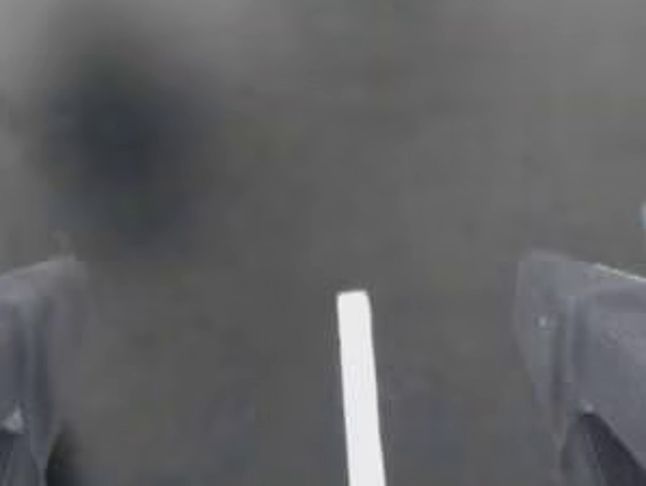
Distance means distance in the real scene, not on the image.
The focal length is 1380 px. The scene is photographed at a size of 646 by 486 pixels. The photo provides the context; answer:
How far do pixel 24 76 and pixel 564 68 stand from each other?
0.199 m

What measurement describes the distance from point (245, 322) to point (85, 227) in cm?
7.1

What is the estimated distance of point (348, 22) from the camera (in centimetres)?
50.7

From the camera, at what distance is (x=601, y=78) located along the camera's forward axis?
47.7cm

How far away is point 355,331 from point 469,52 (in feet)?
0.386

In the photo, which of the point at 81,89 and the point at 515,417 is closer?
the point at 515,417

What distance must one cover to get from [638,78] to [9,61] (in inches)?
9.13

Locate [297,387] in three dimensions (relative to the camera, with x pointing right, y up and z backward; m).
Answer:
(-0.008, -0.045, -0.430)

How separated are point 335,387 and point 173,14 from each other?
6.77 inches

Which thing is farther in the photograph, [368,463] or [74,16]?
[74,16]

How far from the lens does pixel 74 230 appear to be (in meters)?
0.473

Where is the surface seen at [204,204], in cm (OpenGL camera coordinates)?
(-4.1, 1.3, -47.2)

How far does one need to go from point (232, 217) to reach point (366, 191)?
4.6 cm

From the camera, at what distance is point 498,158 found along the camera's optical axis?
466mm

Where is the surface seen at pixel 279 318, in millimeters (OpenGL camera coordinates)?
(-14, -24, -444)

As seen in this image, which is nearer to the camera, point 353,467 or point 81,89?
point 353,467

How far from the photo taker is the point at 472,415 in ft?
1.369

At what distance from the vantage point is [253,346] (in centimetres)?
44.0

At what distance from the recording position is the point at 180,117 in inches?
19.43

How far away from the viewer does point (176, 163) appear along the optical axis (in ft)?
1.585

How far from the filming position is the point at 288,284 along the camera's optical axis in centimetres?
45.1
